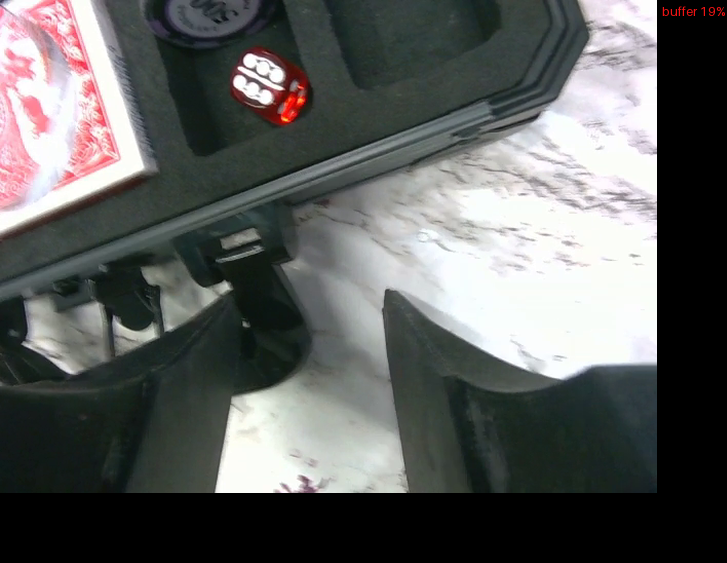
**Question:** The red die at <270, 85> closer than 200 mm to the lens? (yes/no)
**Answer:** Yes

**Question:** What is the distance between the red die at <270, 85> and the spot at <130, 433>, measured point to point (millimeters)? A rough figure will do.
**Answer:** roughly 97 mm

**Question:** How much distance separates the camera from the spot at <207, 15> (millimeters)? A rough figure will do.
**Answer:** It's roughly 121 mm from the lens.

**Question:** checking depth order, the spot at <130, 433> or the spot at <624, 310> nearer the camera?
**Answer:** It's the spot at <130, 433>.

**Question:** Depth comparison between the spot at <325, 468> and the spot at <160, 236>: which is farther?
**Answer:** I'd go with the spot at <325, 468>.

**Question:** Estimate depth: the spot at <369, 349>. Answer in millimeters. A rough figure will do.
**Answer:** 166 mm, roughly.

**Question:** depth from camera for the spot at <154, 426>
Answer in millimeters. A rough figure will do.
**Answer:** Depth: 72 mm.

